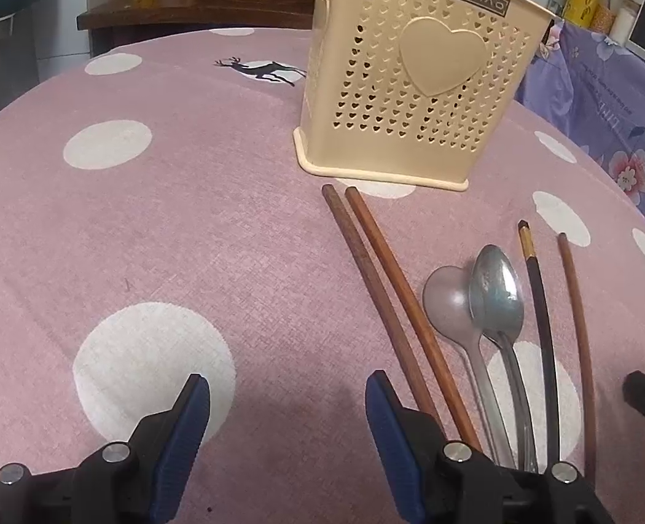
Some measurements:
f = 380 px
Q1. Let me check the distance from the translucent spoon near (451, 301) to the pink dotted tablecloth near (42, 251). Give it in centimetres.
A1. 21.6 cm

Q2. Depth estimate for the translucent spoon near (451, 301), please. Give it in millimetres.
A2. 179 mm

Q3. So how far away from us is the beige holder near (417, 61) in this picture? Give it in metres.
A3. 0.189 m

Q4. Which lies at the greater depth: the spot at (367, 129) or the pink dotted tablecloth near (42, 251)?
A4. The spot at (367, 129)

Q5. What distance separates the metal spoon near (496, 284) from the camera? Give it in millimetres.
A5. 184 mm

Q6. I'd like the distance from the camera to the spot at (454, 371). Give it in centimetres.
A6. 16.6 cm

